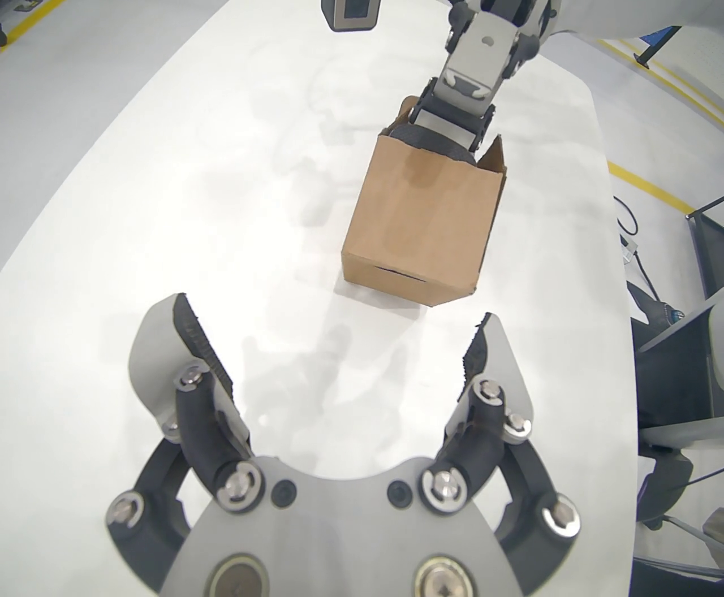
Going straight from the carton at (x=423, y=225) to the point at (x=145, y=364) covers 14.7 cm.
Looking at the point at (x=141, y=231) and the carton at (x=423, y=225), the camera sits closer to the carton at (x=423, y=225).
The point at (x=573, y=255) and the point at (x=68, y=438) are 49.2 cm apart.
Of the two, the point at (x=573, y=255) and the point at (x=76, y=386), the farther is the point at (x=573, y=255).
Relative to the camera, the point at (x=116, y=126) sits at a depth of 23.7 cm.
The real-world distance between the point at (x=116, y=126) and the point at (x=76, y=386) is approximately 23.5 cm.
